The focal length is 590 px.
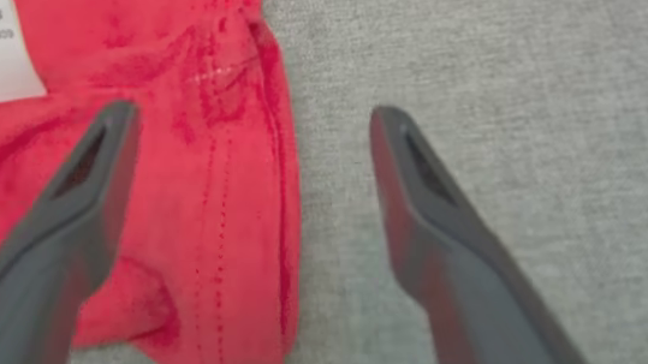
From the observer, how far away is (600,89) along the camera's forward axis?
154 millimetres

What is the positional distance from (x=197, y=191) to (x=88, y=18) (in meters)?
0.08

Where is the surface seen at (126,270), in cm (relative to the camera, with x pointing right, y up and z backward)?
(-4.5, -2.0, -13.5)

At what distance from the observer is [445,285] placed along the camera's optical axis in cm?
7.8

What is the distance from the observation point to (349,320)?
141 millimetres

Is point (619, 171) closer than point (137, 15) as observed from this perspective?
Yes

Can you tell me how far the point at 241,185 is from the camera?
13.6 cm

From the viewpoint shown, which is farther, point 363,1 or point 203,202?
point 363,1

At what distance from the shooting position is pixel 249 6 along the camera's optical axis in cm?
16.3

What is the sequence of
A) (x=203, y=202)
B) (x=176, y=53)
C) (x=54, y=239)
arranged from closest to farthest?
(x=54, y=239), (x=203, y=202), (x=176, y=53)

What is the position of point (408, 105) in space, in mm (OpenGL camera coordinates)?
(22, 20, -156)

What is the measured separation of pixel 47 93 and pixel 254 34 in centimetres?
6.0

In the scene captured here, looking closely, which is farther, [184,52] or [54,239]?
[184,52]

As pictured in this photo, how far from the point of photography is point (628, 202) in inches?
5.69

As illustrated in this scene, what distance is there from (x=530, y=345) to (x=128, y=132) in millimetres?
64

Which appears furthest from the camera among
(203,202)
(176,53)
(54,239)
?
(176,53)

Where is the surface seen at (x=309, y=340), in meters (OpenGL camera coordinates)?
(-0.004, -0.035, -0.140)

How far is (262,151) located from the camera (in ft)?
0.46

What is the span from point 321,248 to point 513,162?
0.05m

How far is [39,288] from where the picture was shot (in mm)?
70

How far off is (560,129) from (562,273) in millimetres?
35

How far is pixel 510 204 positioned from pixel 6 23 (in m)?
0.13

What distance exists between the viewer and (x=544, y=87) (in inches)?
6.10
